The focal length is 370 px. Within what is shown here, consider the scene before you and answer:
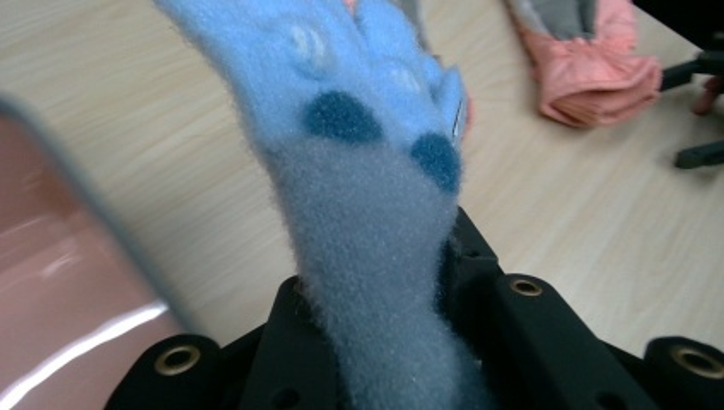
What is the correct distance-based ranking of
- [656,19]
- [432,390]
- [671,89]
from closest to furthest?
[432,390]
[671,89]
[656,19]

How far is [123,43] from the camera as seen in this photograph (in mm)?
272

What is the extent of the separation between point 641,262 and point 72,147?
394mm

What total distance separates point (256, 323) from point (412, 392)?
15.8cm

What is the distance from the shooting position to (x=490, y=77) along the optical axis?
0.330 meters

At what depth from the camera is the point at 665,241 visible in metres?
0.282

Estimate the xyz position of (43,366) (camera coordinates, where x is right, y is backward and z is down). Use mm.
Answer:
(-152, -176, 77)

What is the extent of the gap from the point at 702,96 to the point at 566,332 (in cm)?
43.7

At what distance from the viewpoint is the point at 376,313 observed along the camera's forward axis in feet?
0.221

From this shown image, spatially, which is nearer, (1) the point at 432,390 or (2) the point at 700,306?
(1) the point at 432,390

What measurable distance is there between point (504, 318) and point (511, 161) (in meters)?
0.246

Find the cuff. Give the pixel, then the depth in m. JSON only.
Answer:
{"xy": [376, 299], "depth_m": 0.068}

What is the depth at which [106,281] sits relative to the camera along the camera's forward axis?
0.648ft

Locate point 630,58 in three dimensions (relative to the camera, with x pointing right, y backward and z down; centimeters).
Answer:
(21.7, -29.7, -11.8)

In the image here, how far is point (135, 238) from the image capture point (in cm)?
21.1

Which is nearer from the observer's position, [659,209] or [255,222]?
[255,222]

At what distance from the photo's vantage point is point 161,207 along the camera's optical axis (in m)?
0.222

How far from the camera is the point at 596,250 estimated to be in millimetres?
267
